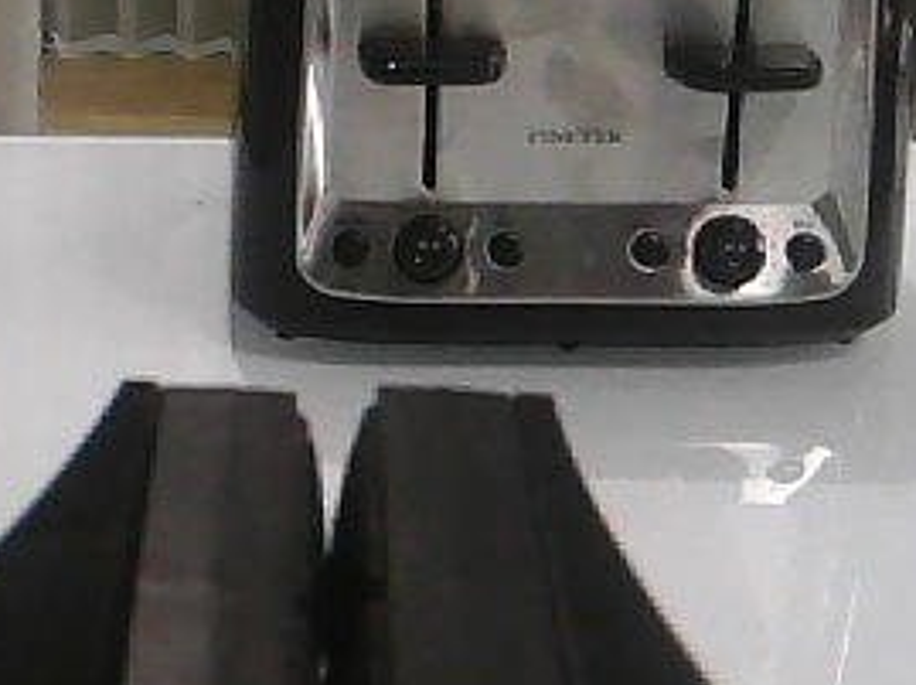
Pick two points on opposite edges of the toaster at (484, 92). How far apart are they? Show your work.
Actual size ≈ 25.0 cm
Endpoints: (239, 88), (902, 100)
Apparent size = √((902 − 239)² + (100 − 88)²) = 663 px
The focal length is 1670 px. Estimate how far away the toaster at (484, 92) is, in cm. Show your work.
Depth = focal length × actual size ÷ apparent size = 1670 × 25.0 ÷ 663 = 63.0 cm
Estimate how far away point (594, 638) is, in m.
0.088
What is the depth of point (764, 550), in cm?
52.3
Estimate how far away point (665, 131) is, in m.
0.634
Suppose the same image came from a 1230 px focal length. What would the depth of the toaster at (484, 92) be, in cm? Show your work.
Depth = focal length × actual size ÷ apparent size = 1230 × 25.0 ÷ 663 = 46.4 cm
